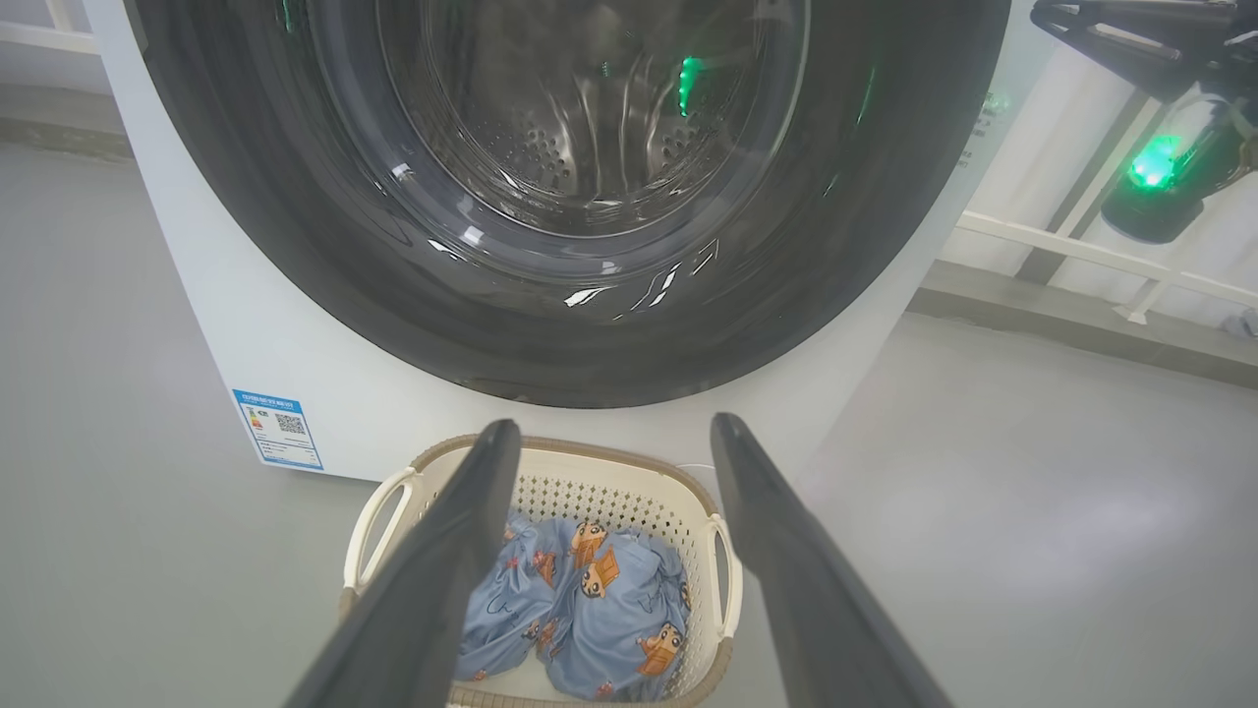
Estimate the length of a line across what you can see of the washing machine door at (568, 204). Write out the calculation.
Real size: about 46.2 cm
Edge pixels: (224, 204), (931, 204)
Apparent size = 931 - 224 = 707 px
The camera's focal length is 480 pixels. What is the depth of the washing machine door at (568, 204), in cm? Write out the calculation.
Depth = focal length * real size / apparent size = 480 * 46.2 / 707 = 31.4 cm
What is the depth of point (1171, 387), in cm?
122.7
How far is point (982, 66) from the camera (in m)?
0.24
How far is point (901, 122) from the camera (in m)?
0.27
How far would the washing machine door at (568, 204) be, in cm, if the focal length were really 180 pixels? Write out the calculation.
Depth = focal length * real size / apparent size = 180 * 46.2 / 707 = 11.8 cm
